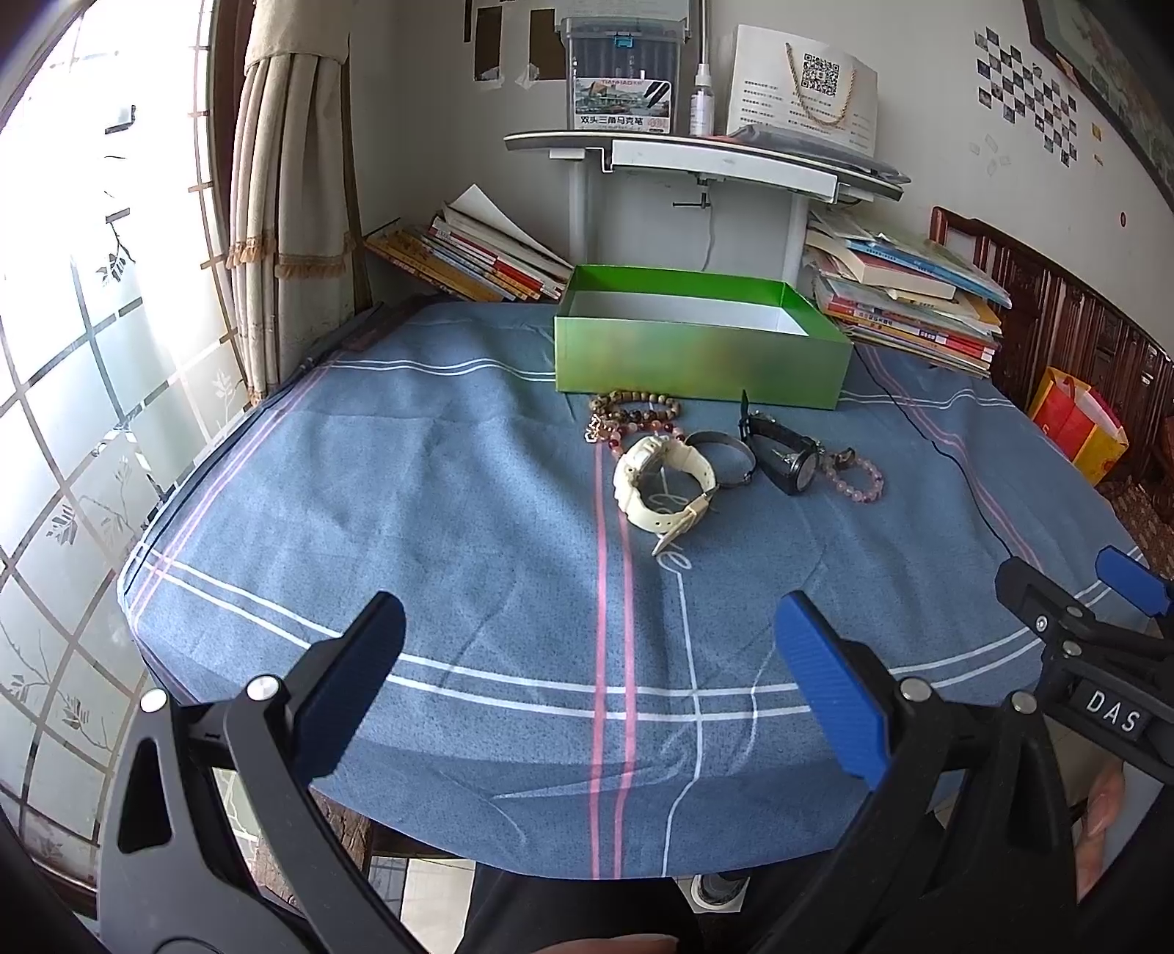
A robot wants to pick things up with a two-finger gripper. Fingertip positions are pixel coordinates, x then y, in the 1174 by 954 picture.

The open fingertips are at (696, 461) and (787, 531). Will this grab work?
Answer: No

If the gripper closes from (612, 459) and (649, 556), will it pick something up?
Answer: No

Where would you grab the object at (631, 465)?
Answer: [[615, 522], [718, 473]]

